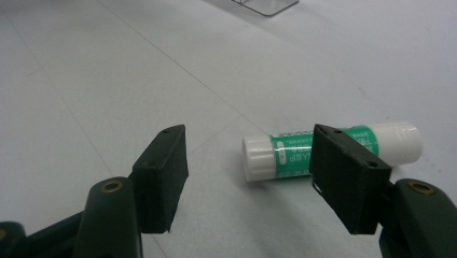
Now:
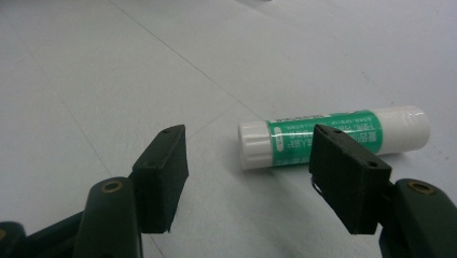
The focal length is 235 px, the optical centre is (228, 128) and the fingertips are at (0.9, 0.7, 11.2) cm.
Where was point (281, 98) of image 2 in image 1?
[283, 112]
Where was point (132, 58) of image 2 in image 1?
[138, 72]
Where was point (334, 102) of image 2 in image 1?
[333, 117]
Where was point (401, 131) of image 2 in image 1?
[396, 146]
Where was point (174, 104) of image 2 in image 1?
[180, 117]
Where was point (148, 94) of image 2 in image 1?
[154, 107]
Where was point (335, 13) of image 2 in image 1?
[333, 30]
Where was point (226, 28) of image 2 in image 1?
[229, 44]
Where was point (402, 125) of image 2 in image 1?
[397, 140]
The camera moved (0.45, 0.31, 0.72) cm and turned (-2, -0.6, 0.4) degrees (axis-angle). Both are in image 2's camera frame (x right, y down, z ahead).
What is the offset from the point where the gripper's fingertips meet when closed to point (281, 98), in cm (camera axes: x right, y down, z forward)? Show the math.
Match in image 1: (283, 112)
Lens distortion: small
Corrected for the turn = (283, 112) rotated by (2, 0.6, -0.4) degrees = (286, 103)
Shift in x = 286 - 281 = 5 px, too small to triangulate
Depth by eye ≈ 16.4 cm
Right of the camera = (x - centre x) * depth / focal length = (281 - 228) * 16.4 / 235 = 3.7 cm
Down from the camera = (y - centre y) * depth / focal length = (98 - 128) * 16.4 / 235 = -2.1 cm
From the fingertips = (right, down, depth) - fingertips = (3.7, -2.1, 16.4) - (0.9, 0.7, 11.2) = (2.8, -2.8, 5.2) cm
Between the fingers? no
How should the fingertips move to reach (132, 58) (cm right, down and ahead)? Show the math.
Match in image 1: (138, 72)
Lens distortion: small
Corrected for the turn = (138, 72) rotated by (2, 0.6, -0.4) degrees = (140, 64)
Shift in x = 140 - 132 = 8 px, too small to triangulate
Depth by eye ≈ 19.5 cm
Right of the camera = (x - centre x) * depth / focal length = (132 - 228) * 19.5 / 235 = -8.0 cm
Down from the camera = (y - centre y) * depth / focal length = (58 - 128) * 19.5 / 235 = -5.8 cm
From the fingertips = (right, down, depth) - fingertips = (-8.0, -5.8, 19.5) - (0.9, 0.7, 11.2) = (-8.9, -6.5, 8.3) cm
Between the fingers? no
